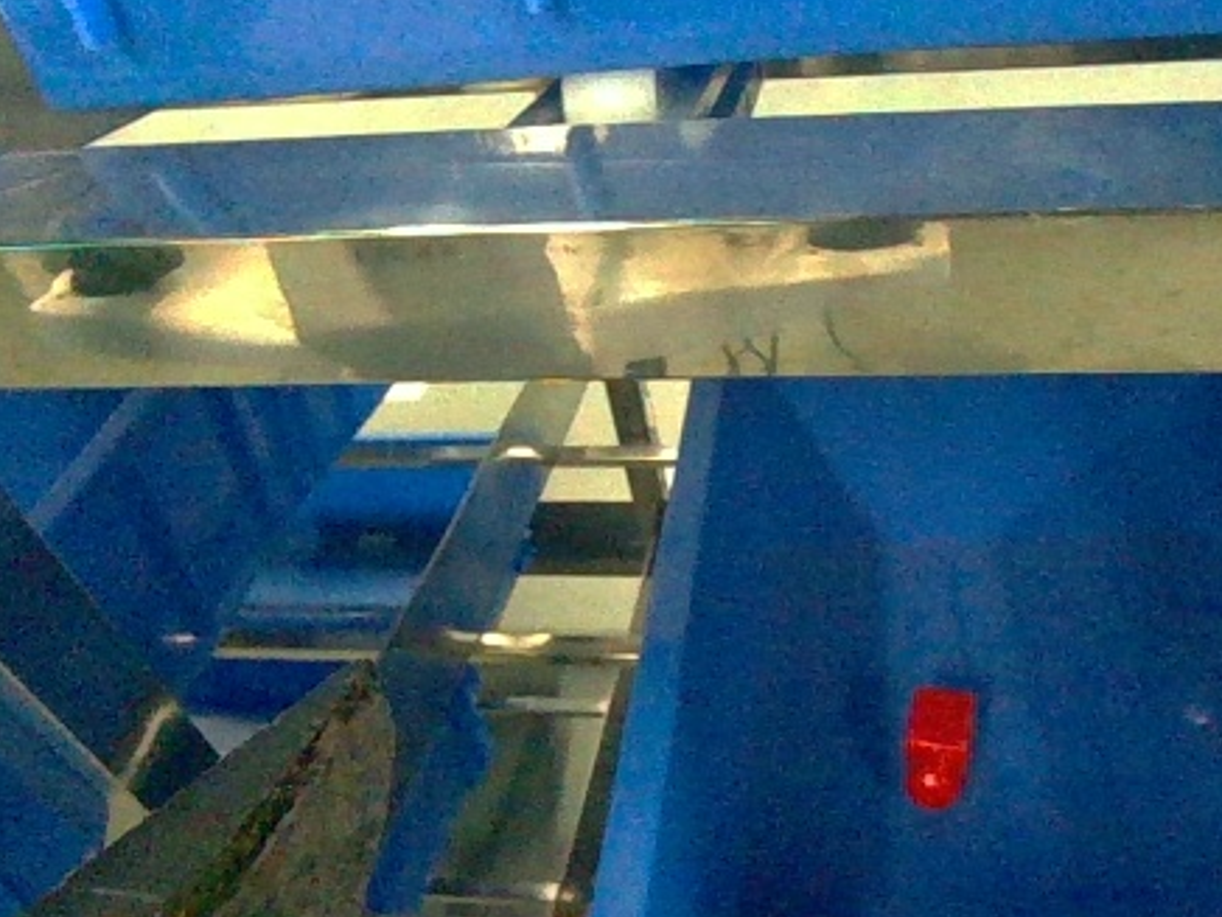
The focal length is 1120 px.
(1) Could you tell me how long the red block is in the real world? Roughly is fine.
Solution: About 62 mm.
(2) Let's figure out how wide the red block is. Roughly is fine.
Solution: About 36 mm.
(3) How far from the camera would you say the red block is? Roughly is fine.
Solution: About 563 mm.
